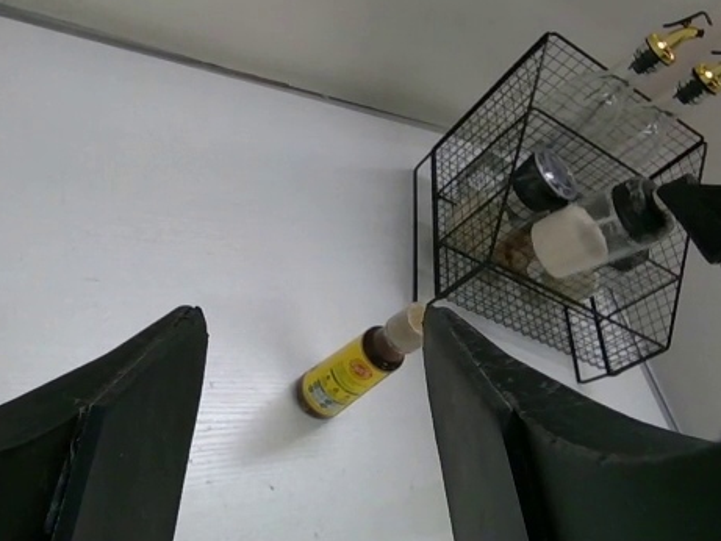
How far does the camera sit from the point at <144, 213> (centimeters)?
52.2 centimeters

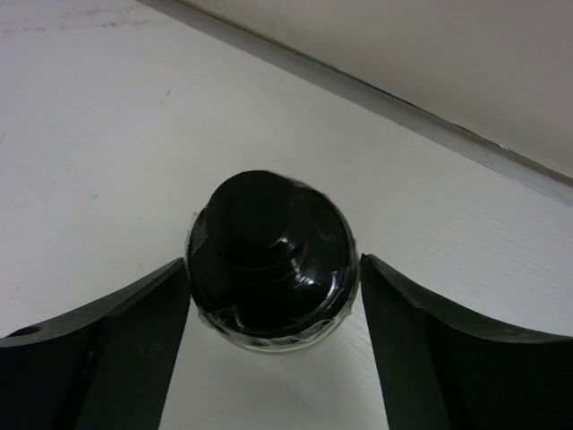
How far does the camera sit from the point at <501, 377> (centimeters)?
5.2 centimeters

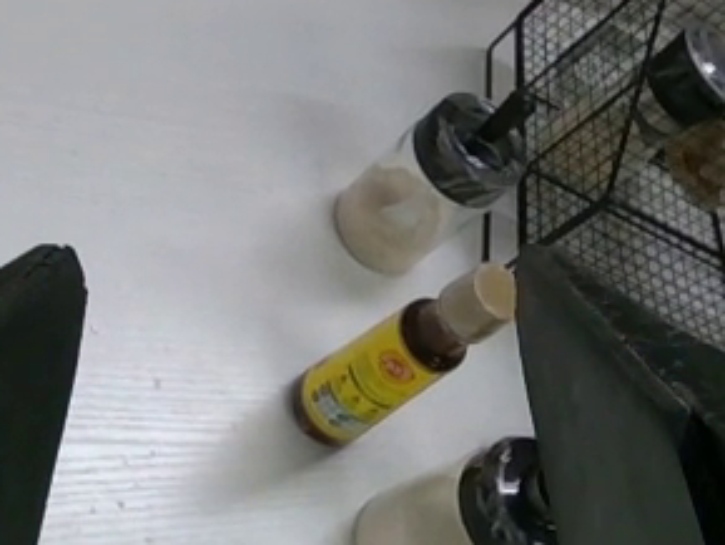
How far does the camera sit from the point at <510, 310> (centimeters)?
42.8 centimeters

